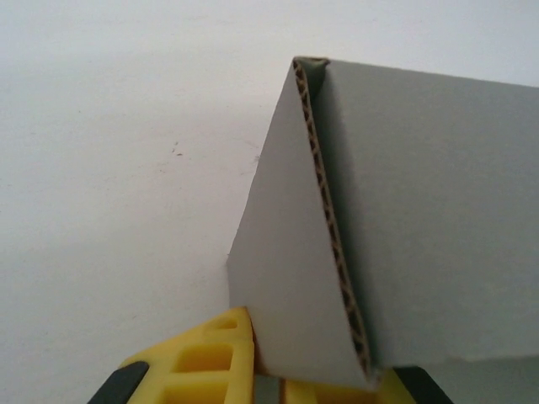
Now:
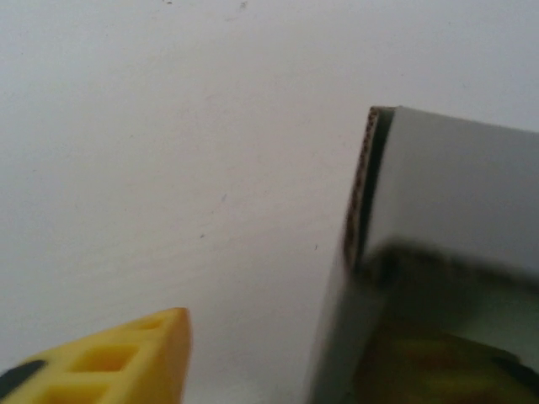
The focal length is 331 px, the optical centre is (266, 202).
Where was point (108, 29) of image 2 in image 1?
[106, 182]
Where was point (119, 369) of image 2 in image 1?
on the gripper
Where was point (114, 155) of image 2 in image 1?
[108, 348]
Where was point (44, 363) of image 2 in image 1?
on the gripper
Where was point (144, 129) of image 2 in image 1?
[148, 309]
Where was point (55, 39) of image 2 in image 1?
[39, 194]
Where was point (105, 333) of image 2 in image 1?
on the gripper
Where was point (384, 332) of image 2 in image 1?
on the gripper
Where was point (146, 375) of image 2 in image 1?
on the gripper
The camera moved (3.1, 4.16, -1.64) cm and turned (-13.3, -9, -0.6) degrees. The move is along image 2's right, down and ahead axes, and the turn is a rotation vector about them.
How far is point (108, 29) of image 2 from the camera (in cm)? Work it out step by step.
In image 1: (106, 182)
Lens distortion: small
With the camera's turn undone = (106, 182) rotated by (13.3, 9, 0.6) degrees = (162, 105)
Shift in y = 105 - 29 = 76 px
Pixels from centre = 105 - 202 = -97 px
Depth = (focal length * move down - pixels from centre * move ahead) / shift = (331 * 4.16 - (-97) * (-1.64)) / 76 = (1376.96 - 159.08) / 76 = 1217.88 / 76 = 16.0 cm
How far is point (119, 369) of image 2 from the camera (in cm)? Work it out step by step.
In image 1: it moves with the camera, so can't triangulate
Depth by eye: about 7.2 cm
